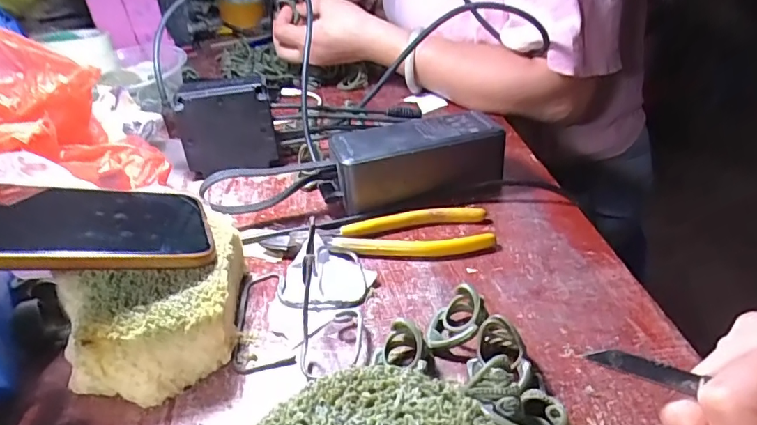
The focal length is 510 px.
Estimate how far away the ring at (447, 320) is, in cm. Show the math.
Opposite edges: (475, 289), (428, 348)
Actual span parallel to the image plane ≈ 4.0 cm
Span in pixels = √((475 - 428)² + (348 - 289)²) = 75 px
Depth = focal length · actual span / span in pixels = 510 · 4.0 / 75 = 27.2 cm
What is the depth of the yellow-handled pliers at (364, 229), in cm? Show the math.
Opposite edges: (263, 247), (493, 233)
Actual span parallel to the image plane ≈ 15.8 cm
Span in pixels = √((493 - 263)² + (247 - 233)²) = 230 px
Depth = focal length · actual span / span in pixels = 510 · 15.8 / 230 = 35.0 cm
